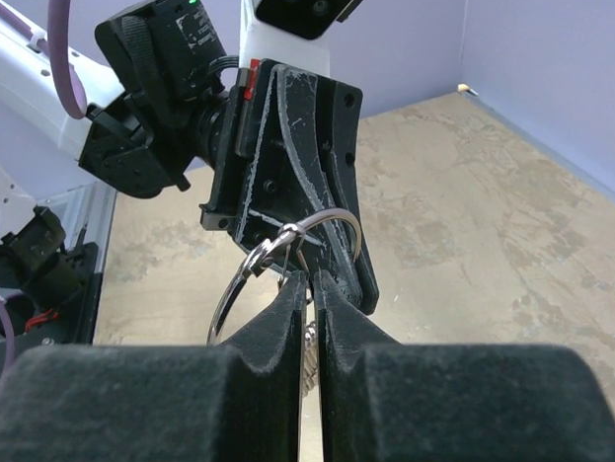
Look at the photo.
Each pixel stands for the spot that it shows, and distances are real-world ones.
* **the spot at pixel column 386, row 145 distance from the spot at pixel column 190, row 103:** 49.2 cm
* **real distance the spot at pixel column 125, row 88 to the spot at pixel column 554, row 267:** 47.5 cm
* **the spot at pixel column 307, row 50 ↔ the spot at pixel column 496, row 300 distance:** 35.4 cm
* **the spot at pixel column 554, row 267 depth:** 44.9 cm
